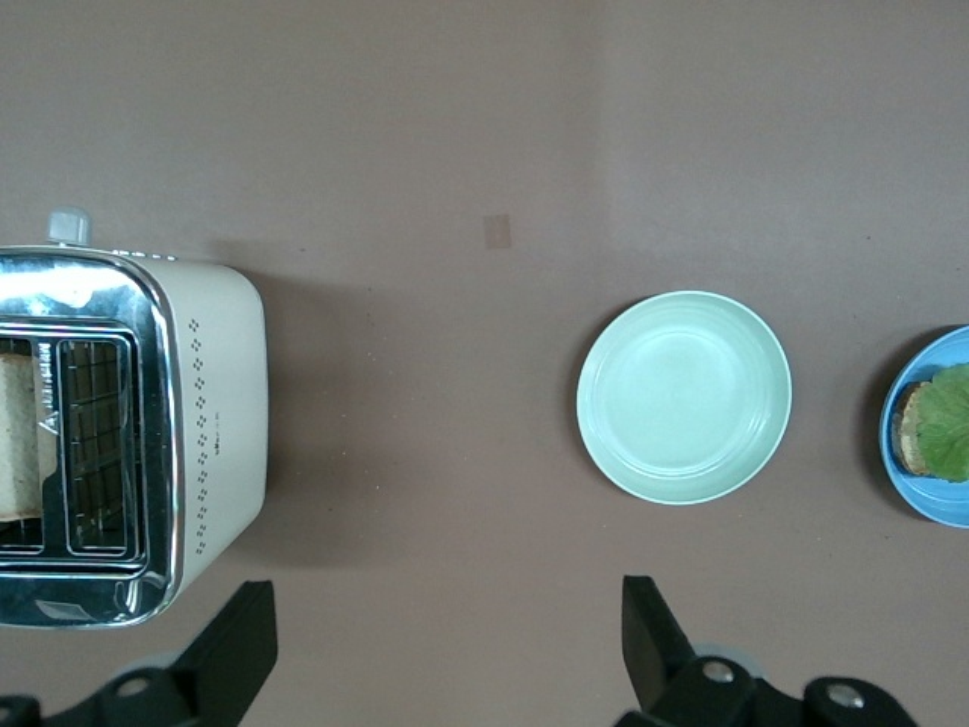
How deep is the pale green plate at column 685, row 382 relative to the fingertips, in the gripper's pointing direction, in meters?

Looks like 0.390 meters.

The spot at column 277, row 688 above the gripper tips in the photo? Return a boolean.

False.

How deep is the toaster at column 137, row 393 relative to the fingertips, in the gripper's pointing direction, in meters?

Looks like 0.202 meters.

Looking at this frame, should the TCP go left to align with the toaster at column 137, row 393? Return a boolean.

true

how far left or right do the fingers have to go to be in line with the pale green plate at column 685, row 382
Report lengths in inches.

That's 7.6 inches right.

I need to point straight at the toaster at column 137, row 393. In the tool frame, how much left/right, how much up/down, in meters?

Move 0.210 meters left and 0.030 meters up.

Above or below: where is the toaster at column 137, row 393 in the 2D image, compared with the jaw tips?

In the 2D image, the toaster at column 137, row 393 is above the jaw tips.

